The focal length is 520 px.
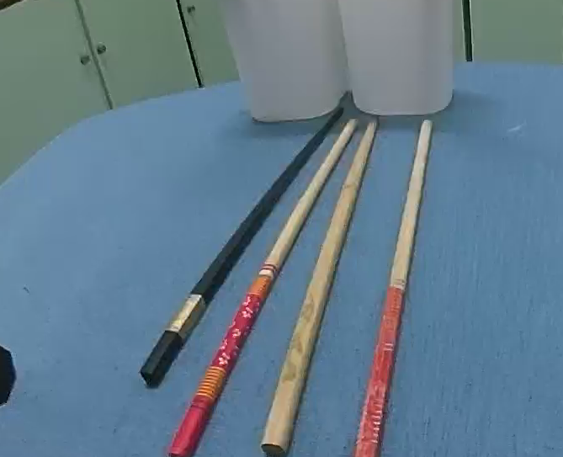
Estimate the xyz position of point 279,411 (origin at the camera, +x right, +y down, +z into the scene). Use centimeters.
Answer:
(-0.1, 5.0, 13.8)

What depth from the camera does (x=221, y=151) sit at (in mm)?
334

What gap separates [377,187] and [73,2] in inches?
61.39

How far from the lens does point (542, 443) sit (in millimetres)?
113

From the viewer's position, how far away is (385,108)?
0.322 m

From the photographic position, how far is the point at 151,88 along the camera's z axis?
1771 millimetres

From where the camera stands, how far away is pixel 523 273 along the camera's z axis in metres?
0.171

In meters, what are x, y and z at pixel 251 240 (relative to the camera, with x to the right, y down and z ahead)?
(-0.013, 0.005, 0.231)

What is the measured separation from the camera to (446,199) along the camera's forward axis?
0.224m

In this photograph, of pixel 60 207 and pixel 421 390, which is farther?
pixel 60 207

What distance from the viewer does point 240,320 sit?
180 mm

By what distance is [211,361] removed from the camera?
166 millimetres

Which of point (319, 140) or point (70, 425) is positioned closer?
point (70, 425)

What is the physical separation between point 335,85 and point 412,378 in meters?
0.240

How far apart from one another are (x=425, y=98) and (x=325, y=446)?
0.793ft

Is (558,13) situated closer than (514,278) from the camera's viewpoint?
No

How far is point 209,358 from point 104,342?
52 millimetres

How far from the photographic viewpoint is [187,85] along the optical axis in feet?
6.329

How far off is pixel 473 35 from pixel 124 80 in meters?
1.218

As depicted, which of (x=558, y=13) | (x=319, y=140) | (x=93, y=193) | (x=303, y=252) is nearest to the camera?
(x=303, y=252)

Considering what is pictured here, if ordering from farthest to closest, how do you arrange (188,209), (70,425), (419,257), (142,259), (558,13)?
(558,13) > (188,209) > (142,259) > (419,257) > (70,425)

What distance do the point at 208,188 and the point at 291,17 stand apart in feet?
0.387

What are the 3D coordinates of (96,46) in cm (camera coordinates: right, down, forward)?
(-61.4, -60.9, 154.6)
